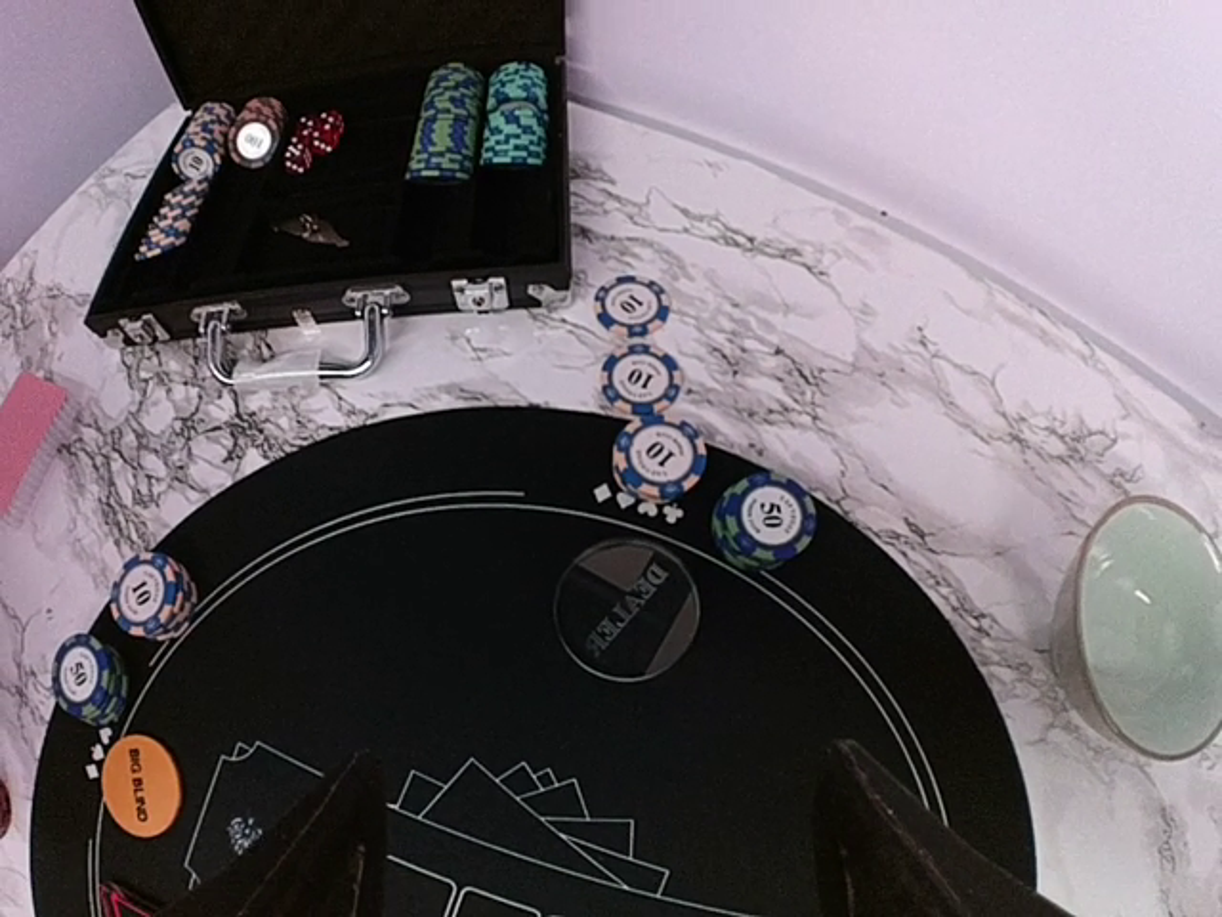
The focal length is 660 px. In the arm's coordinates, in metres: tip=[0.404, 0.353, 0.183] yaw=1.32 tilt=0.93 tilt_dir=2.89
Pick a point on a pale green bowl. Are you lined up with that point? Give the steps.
Pale green bowl: pixel (1138, 602)
Where the gripper would land if it went straight down: (599, 777)
Error right in the picture ≈ 0.263 m
Error up in the picture ≈ 0.047 m
Picture right, in the arm's axes = (cos(yaw), sin(yaw)) = (cos(1.32), sin(1.32)) = (0.248, 0.969)
Picture up, in the arm's axes = (-sin(yaw), cos(yaw)) = (-0.969, 0.248)
Move = error right × picture right + error up × picture up = 0.263 × (0.248, 0.969) + 0.047 × (-0.969, 0.248) = (0.020, 0.267) m
Goal = tip + move = (0.404, 0.353) + (0.020, 0.267) = (0.424, 0.620) m
Length of the move = √(0.020² + 0.267²) = 0.268 m
Lined up (within 0.02 m)? 0.268 ≥ 0.02, so no
